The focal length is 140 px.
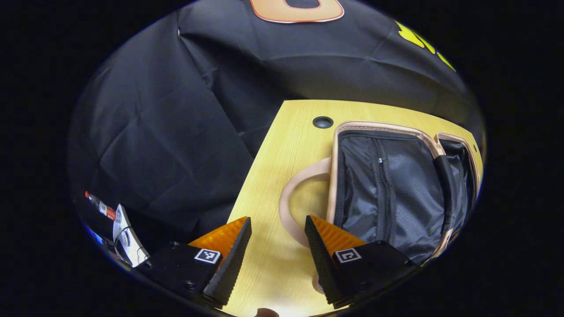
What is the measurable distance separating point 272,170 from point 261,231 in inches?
4.68

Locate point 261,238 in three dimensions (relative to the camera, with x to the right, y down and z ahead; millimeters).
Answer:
(-29, 128, 173)

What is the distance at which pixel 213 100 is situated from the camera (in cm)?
37.2

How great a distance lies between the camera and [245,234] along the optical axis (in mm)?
107

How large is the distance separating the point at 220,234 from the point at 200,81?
17.58 inches

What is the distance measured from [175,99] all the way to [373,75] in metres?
0.565

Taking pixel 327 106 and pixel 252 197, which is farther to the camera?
pixel 327 106

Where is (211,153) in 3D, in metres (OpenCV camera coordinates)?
(-0.234, -0.028, 0.430)

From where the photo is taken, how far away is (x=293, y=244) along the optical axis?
0.532 feet

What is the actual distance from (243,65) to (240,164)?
1.292ft

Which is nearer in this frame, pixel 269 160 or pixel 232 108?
pixel 269 160

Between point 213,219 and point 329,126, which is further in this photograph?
point 213,219

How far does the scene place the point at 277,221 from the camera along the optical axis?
0.187 meters

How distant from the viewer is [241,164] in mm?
524

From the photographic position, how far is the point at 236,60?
29.6cm

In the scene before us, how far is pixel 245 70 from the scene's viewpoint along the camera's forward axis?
33.0 cm

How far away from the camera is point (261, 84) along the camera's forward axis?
0.373 meters

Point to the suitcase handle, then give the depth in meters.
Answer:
(285, 202), 0.194 meters
